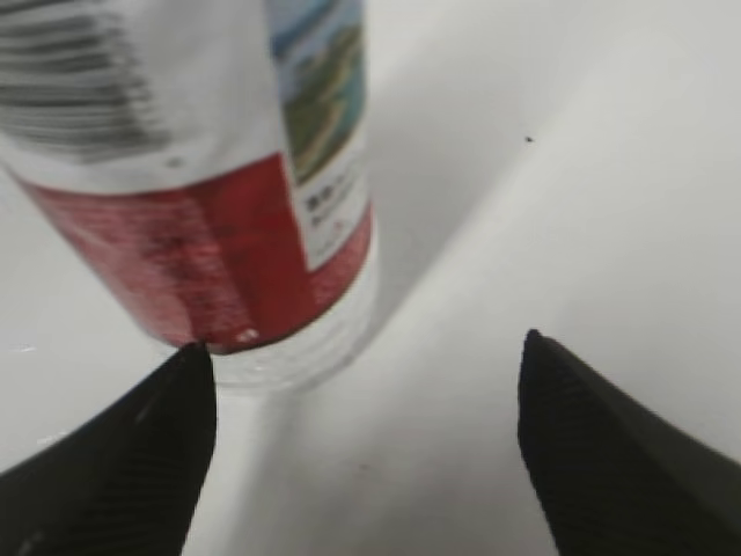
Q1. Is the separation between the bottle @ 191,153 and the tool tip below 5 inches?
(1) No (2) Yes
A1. (2) Yes

